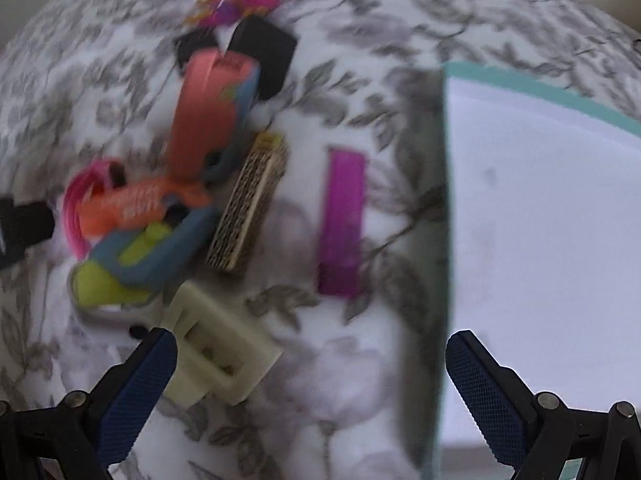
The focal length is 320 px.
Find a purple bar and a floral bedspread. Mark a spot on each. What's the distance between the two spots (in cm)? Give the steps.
Purple bar: at (339, 265), depth ≈ 15.4 cm
Floral bedspread: at (309, 464), depth ≈ 12.8 cm
Difference across the image ≈ 9.7 cm
Depth difference = 15.4 - 12.8 = 2.6 cm
Total distance = sqrt(difference across the image^2 + depth difference^2) = sqrt(9.7^2 + 2.6^2) = 10.0 cm
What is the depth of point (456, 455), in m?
0.122
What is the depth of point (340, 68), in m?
0.208
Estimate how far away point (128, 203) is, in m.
0.141
